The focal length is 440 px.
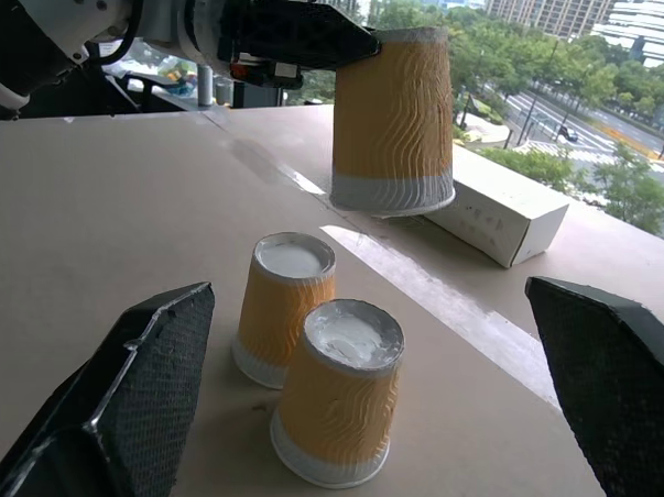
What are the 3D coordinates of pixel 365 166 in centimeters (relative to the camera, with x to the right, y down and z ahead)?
(1.8, -4.6, 24.1)

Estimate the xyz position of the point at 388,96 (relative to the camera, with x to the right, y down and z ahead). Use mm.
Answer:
(29, -79, 223)

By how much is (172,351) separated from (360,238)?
0.40m

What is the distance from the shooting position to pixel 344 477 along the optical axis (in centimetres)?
23.5

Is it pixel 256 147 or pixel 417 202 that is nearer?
pixel 417 202

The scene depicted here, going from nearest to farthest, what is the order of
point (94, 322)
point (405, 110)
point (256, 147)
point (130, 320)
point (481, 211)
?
point (130, 320) < point (405, 110) < point (94, 322) < point (481, 211) < point (256, 147)

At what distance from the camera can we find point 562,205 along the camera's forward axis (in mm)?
490

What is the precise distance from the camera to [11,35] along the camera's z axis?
0.23 meters

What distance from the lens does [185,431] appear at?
8.1 centimetres

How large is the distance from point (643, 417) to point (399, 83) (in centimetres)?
19.1

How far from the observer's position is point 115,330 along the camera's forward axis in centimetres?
7.1

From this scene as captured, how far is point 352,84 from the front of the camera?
0.23 meters

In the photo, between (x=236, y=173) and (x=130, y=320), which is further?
(x=236, y=173)

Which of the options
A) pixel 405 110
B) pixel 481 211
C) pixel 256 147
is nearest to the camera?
pixel 405 110

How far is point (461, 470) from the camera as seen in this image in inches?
10.01

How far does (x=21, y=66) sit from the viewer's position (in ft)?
0.79

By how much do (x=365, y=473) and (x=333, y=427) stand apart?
41mm

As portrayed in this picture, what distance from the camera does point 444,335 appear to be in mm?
354

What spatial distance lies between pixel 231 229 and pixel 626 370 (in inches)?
16.06

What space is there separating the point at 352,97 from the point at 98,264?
0.871 ft

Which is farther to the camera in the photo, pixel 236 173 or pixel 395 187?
pixel 236 173

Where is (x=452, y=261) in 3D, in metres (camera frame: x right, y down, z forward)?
(0.126, 0.013, 0.456)

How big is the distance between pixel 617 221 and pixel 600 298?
0.66 meters
